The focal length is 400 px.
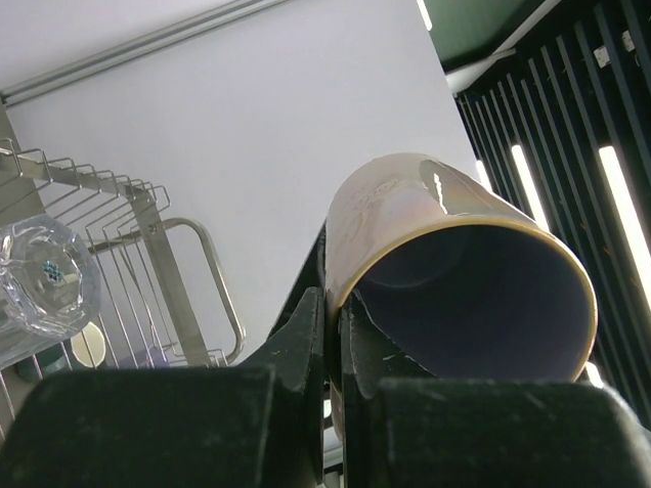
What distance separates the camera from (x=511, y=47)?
239.3 cm

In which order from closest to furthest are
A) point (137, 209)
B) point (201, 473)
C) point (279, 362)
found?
point (201, 473) < point (279, 362) < point (137, 209)

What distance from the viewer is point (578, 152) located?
2.23 meters

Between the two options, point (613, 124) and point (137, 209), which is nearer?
point (137, 209)

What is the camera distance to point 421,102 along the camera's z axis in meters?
0.89

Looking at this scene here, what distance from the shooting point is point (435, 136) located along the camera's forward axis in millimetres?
896

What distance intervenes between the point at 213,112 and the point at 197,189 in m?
0.18

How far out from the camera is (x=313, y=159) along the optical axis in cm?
90.8

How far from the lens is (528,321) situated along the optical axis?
15.3cm

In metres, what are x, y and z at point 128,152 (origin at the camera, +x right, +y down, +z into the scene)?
(-0.453, -0.209, 0.919)

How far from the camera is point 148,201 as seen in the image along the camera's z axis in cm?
50.3

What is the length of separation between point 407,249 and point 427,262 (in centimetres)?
1.2

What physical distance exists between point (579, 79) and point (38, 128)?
7.745ft

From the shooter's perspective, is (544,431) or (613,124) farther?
(613,124)

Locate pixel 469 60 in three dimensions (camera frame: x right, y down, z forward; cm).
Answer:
(93.8, -119.5, 257.7)

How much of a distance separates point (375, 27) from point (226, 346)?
799 millimetres

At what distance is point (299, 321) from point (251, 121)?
0.87m

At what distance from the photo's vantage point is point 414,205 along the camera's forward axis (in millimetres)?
127

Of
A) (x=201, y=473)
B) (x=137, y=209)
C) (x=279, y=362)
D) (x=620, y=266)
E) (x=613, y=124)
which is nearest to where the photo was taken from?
(x=201, y=473)

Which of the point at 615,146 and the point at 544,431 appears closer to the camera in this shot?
the point at 544,431

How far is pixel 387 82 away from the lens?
895 millimetres

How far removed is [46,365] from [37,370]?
35mm

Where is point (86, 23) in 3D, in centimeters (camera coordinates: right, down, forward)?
(-46.6, -43.1, 77.7)
